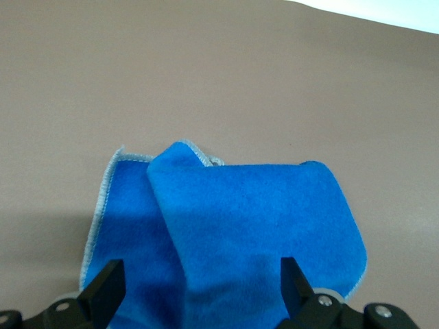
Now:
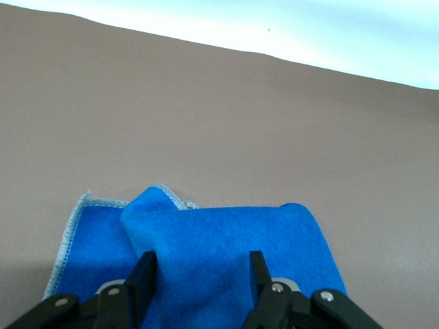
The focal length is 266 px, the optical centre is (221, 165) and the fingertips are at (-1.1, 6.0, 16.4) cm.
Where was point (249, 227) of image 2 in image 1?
[269, 185]
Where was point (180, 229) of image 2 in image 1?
[202, 188]
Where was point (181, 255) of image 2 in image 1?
[203, 211]
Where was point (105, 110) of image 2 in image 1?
[133, 64]
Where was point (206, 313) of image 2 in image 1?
[230, 263]
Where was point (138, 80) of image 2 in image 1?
[166, 33]
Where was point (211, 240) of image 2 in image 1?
[232, 198]
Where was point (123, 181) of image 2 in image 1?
[153, 136]
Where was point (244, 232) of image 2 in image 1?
[265, 189]
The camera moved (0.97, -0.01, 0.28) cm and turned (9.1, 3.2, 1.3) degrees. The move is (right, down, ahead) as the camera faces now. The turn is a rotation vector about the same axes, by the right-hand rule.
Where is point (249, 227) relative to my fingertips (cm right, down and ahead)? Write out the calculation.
Match in image 1: (269, 185)
Lens distortion: small
Without the rotation = (269, 185) rotated by (-9.1, -3.2, -1.3) degrees = (256, 227)
Parallax in x = 256 - 249 = 7 px, too small to triangulate
Depth by eye ≈ 17.6 cm
Right of the camera = (x - centre x) · depth / focal length = (249 - 221) · 17.6 / 266 = 1.9 cm
Down from the camera = (y - centre y) · depth / focal length = (227 - 165) · 17.6 / 266 = 4.1 cm
From the fingertips = (right, down, depth) - fingertips = (1.9, 4.1, 17.6) - (-1.1, 6.0, 16.4) = (3.0, -1.9, 1.2) cm
Would the fingertips close on that exact spot? maybe
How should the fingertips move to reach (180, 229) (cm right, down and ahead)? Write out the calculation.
Match in image 1: (202, 188)
Lens distortion: small
Without the rotation = (202, 188) rotated by (-9.1, -3.2, -1.3) degrees = (187, 232)
Parallax in x = 187 - 180 = 7 px, too small to triangulate
Depth by eye ≈ 16.0 cm
Right of the camera = (x - centre x) · depth / focal length = (180 - 221) · 16.0 / 266 = -2.5 cm
Down from the camera = (y - centre y) · depth / focal length = (229 - 165) · 16.0 / 266 = 3.8 cm
From the fingertips = (right, down, depth) - fingertips = (-2.5, 3.8, 16.0) - (-1.1, 6.0, 16.4) = (-1.4, -2.2, -0.4) cm
Would the fingertips close on that exact spot? no
